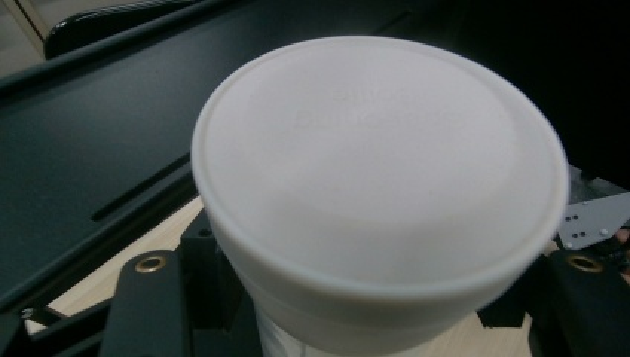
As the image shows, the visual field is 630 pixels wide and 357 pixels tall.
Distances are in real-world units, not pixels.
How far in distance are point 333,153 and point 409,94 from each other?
2.6 cm

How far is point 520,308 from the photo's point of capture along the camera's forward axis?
0.08 meters

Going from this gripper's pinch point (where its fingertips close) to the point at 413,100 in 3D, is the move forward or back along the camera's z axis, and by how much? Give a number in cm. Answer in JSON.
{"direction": "back", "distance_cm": 3.9}

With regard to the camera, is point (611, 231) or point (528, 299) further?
point (611, 231)

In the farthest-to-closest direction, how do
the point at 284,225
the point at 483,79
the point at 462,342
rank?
the point at 462,342 > the point at 483,79 > the point at 284,225

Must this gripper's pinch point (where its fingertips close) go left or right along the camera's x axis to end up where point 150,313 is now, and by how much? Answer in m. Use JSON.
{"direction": "left", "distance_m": 0.040}

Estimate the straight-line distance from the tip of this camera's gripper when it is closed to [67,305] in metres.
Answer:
0.44

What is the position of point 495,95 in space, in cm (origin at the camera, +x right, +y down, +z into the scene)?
(4.3, -2.0, 7.6)

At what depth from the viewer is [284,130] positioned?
68 millimetres

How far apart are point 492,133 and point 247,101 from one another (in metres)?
0.05

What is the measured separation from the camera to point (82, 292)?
0.40 m

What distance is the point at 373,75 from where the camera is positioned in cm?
7.9

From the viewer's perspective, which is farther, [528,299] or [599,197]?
[599,197]

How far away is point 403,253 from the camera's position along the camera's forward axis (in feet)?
0.17

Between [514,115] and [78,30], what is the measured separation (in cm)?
78.7

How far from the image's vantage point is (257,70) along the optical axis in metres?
0.08

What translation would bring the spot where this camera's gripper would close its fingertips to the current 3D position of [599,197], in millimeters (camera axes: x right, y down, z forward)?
(385, 18, 330)

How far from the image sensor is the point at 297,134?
0.223ft

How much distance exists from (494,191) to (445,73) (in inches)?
1.36

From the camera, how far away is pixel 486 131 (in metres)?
0.07

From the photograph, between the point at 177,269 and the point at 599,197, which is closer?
the point at 177,269

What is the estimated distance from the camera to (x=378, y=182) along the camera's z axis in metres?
0.06

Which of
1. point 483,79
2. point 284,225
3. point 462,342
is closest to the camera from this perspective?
point 284,225

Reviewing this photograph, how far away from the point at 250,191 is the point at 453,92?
0.173 feet

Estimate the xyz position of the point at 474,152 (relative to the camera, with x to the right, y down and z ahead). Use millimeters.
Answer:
(33, -5, 66)

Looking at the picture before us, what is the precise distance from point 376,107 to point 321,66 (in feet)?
0.06

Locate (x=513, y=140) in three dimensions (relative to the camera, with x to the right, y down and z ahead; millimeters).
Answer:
(42, -8, 68)
